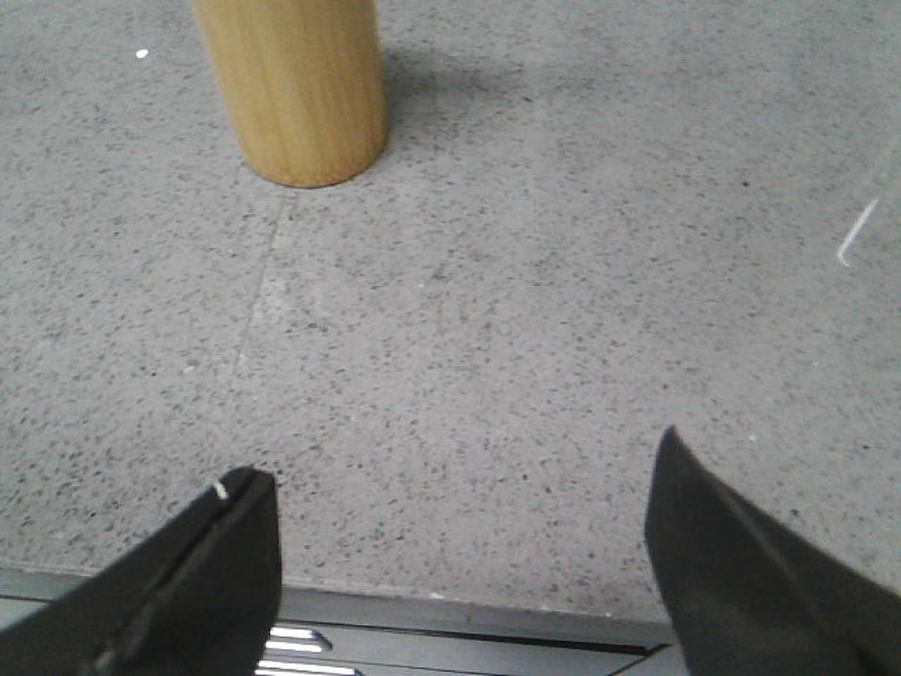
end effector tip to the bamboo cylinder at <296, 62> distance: 24 cm
